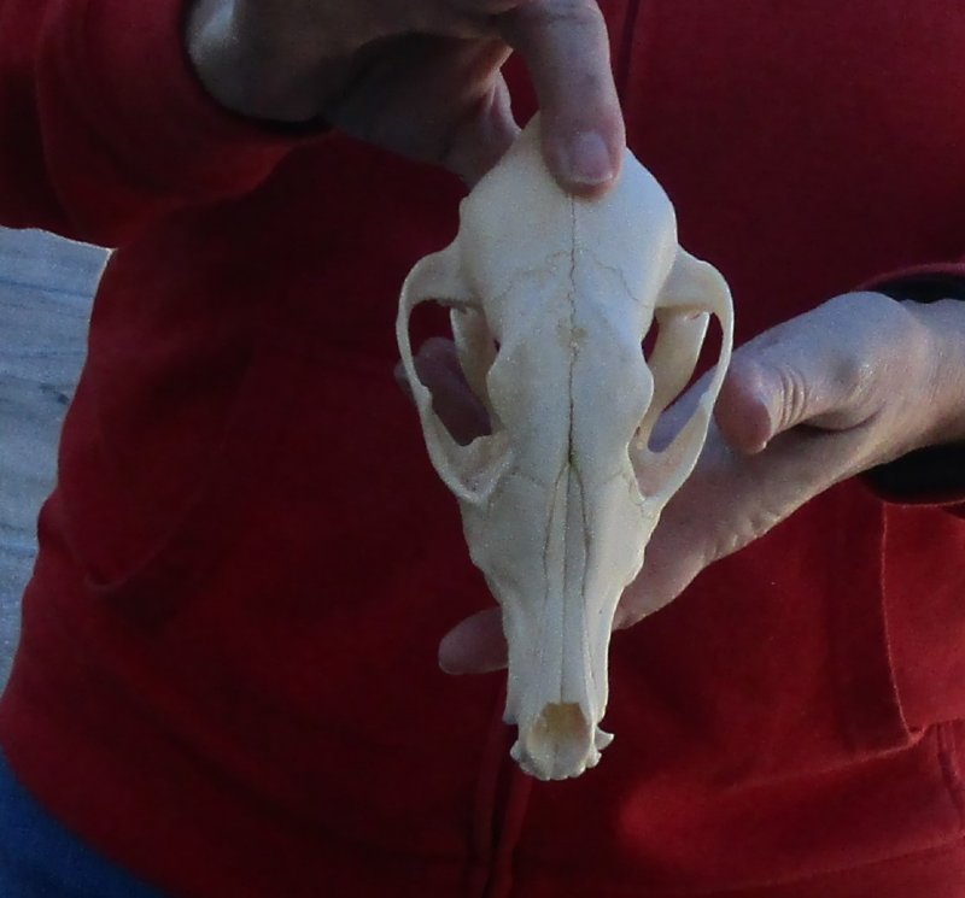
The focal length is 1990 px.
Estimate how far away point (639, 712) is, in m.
0.600
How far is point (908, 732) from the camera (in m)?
0.609
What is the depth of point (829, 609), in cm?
60.2
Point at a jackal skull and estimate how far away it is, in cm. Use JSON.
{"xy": [567, 418], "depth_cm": 46.4}
